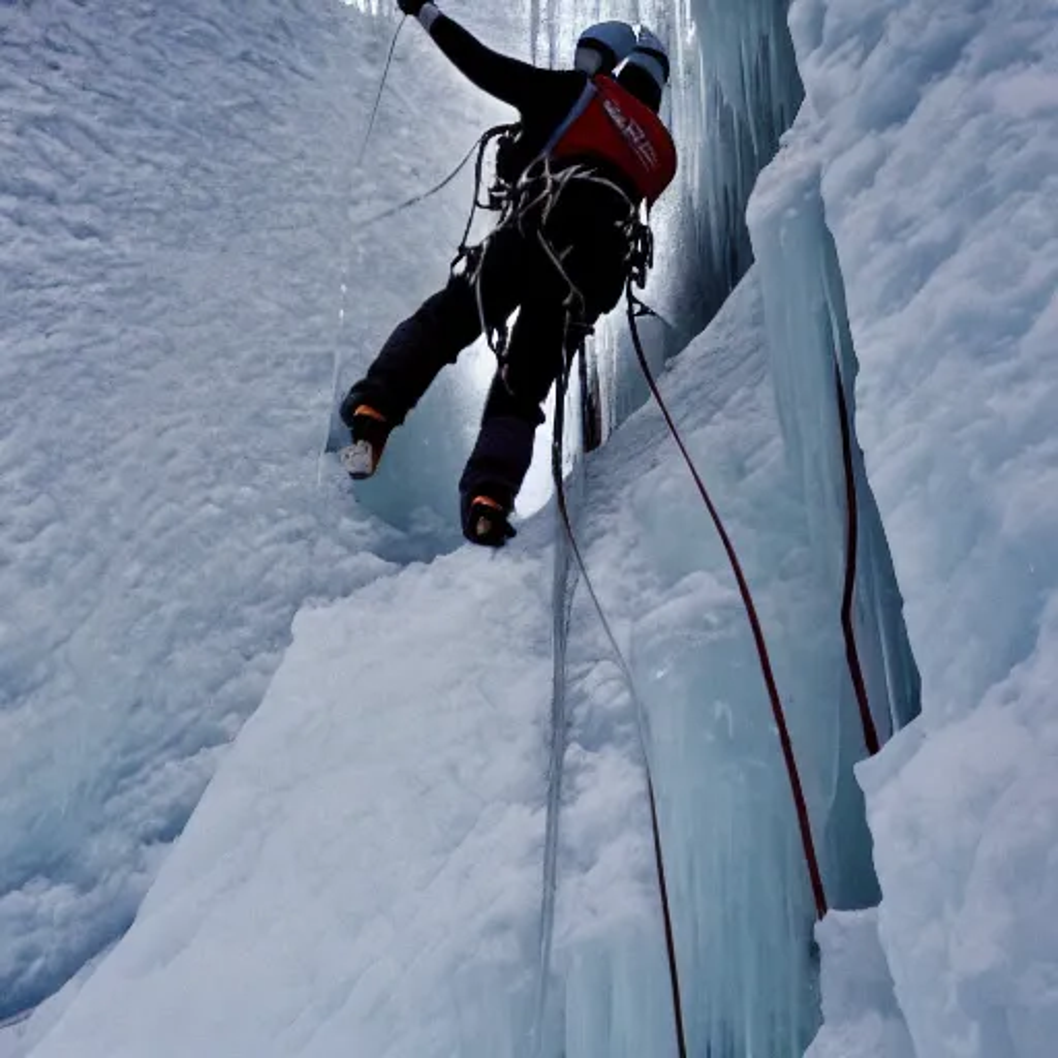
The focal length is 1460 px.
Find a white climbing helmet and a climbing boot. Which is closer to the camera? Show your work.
White climbing helmet: at (651, 56), depth ~ 492.0 cm
Climbing boot: at (366, 443), depth ~ 442.3 cm
Depths: 442.3 < 492.0
Answer: climbing boot
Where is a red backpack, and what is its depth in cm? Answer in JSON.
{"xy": [618, 137], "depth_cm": 459.9}
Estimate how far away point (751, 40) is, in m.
5.466
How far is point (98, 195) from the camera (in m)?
5.909
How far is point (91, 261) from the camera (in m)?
5.684
